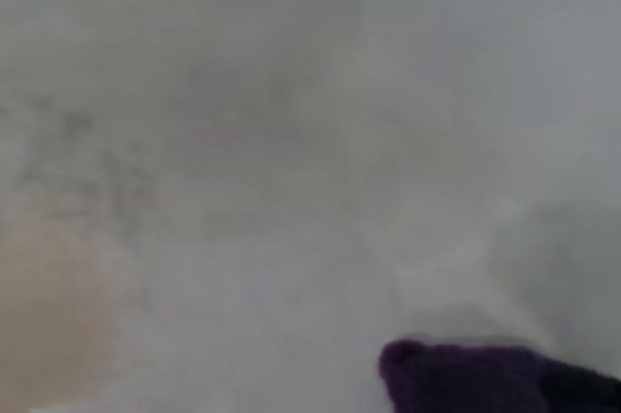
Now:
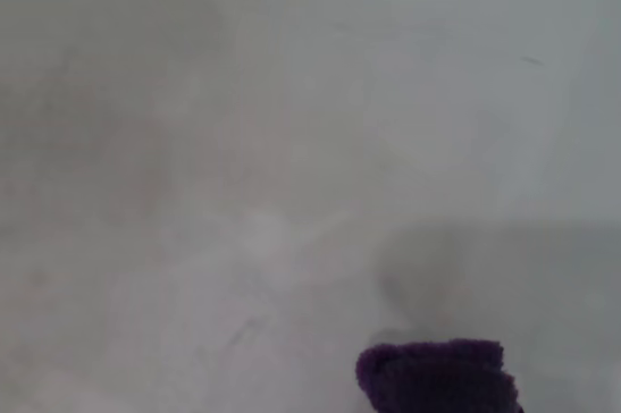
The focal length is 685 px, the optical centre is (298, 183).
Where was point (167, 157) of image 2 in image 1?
[397, 138]
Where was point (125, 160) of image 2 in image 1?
[353, 141]
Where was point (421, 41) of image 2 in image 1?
out of view
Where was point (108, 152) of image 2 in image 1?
[335, 132]
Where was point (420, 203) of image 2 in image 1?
out of view
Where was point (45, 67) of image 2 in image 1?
[269, 43]
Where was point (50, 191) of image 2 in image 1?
[281, 172]
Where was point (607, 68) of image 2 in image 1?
out of view
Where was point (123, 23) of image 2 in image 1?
out of view
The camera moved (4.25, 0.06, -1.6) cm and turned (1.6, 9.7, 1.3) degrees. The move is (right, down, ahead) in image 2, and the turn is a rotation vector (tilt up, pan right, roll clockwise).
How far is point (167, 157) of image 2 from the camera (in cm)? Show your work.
In image 1: (397, 138)
Lens distortion: small
With the camera's turn undone = (397, 138) rotated by (-1.6, -9.7, -1.3) degrees = (279, 157)
Parallax in x = 279 − 167 = 112 px
Pixels from centre = 279 − 298 = -19 px
Depth = (focal length × move right − pixels from centre × move ahead) / parallax = (685 × 4.25 − (-19) × (-1.6)) / 112 = (2911.25 − 30.4) / 112 = 2880.85 / 112 = 25.7 cm
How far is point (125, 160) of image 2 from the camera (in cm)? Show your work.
In image 1: (353, 141)
Lens distortion: small
With the camera's turn undone = (353, 141) rotated by (-1.6, -9.7, -1.3) degrees = (236, 160)
Parallax in x = 236 − 125 = 111 px
Pixels from centre = 236 − 298 = -62 px
Depth = (focal length × move right − pixels from centre × move ahead) / parallax = (685 × 4.25 − (-62) × (-1.6)) / 111 = (2911.25 − 99.2) / 111 = 2812.05 / 111 = 25.3 cm
